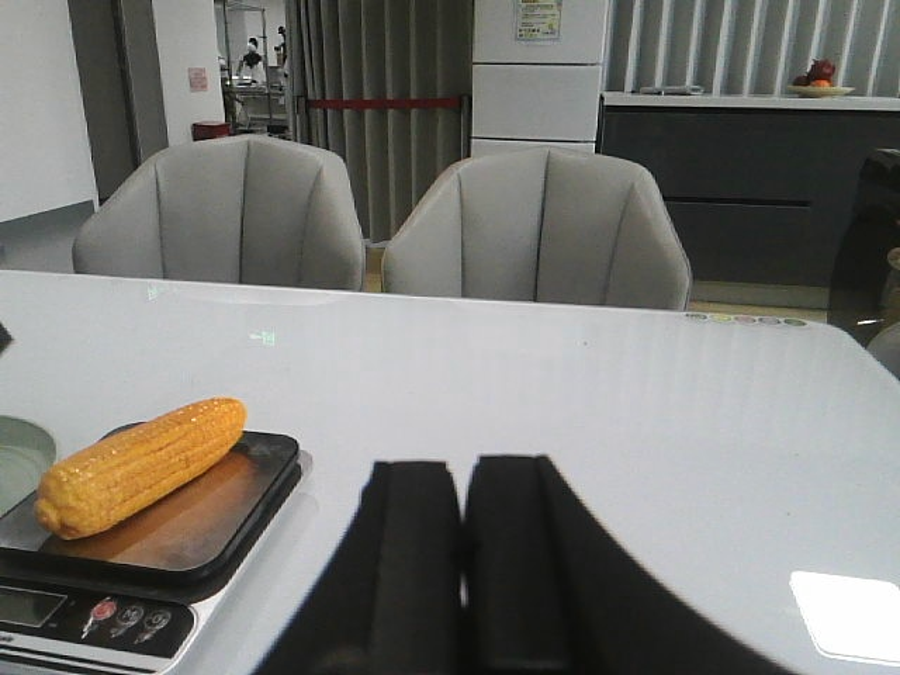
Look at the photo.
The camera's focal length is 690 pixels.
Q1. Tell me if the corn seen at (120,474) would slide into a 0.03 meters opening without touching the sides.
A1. no

